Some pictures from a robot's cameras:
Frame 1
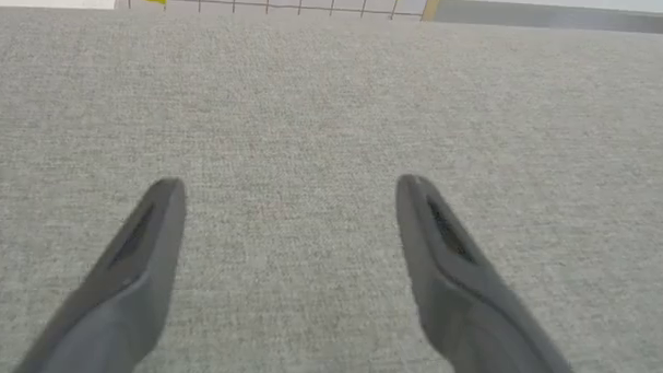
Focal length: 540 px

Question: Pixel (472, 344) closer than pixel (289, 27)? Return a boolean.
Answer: True

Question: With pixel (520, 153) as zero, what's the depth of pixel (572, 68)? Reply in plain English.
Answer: 0.062 m, approximately.

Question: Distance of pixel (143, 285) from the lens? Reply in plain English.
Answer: 0.084 m.

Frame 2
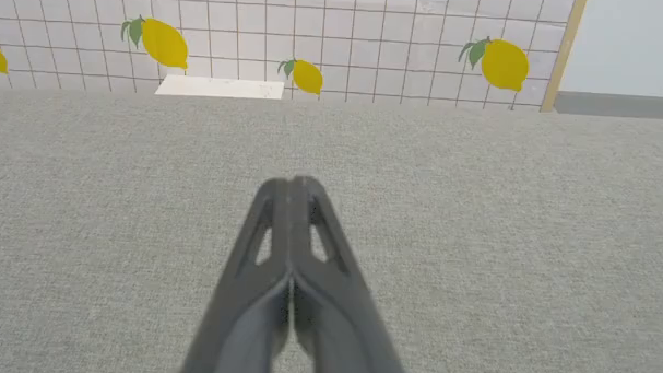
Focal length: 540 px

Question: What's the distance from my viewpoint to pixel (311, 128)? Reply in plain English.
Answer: I'd say 0.368 m.

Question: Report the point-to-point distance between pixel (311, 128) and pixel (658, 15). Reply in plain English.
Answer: About 0.873 m apart.

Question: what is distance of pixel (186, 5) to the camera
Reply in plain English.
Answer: Around 0.791 m.

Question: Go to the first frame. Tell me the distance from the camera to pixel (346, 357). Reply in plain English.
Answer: 0.122 m or so.

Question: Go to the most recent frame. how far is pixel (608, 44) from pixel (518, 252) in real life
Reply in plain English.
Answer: I'd say 0.876 m.

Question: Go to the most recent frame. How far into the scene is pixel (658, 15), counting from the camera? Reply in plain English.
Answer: 0.974 m from the camera.

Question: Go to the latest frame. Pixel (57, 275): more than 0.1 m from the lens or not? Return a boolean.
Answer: True

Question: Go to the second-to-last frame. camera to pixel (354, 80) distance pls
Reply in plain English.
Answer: Maybe 0.210 m.

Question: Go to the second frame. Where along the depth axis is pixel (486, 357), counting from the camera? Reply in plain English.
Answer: It's 0.229 m away.

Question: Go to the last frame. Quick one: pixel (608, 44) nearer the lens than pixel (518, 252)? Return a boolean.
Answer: False

